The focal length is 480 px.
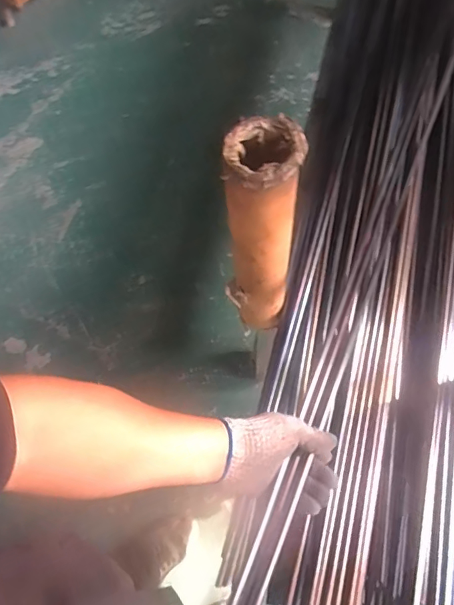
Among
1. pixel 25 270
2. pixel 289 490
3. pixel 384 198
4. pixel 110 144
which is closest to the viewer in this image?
pixel 289 490

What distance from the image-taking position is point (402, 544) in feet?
2.43

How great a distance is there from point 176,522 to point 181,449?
96.4 centimetres

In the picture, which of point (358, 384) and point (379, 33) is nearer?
point (358, 384)

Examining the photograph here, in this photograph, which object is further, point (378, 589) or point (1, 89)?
point (1, 89)

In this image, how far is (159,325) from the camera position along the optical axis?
1602mm

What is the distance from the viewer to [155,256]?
1707mm

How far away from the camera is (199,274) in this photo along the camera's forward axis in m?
1.65

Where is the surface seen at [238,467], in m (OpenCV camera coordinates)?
(0.012, 0.182, 0.531)

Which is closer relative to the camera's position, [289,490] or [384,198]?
[289,490]

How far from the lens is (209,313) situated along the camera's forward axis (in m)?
1.61

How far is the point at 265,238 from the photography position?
64.3 cm

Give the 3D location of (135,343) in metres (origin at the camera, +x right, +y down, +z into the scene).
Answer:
(-0.301, 0.135, 1.581)

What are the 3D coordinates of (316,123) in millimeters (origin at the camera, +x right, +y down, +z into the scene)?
(218, -436, 1177)

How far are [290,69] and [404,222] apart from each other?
4.311ft

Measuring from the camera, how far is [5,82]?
2.09 meters

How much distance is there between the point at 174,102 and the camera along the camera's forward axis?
200.4 cm

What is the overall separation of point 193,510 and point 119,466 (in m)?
1.02

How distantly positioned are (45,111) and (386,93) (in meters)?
1.44

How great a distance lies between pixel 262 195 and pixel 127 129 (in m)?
1.58

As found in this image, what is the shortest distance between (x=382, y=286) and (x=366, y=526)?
44.1cm

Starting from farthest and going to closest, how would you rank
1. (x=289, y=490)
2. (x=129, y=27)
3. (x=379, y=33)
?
(x=129, y=27)
(x=379, y=33)
(x=289, y=490)

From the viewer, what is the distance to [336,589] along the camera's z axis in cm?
72.8
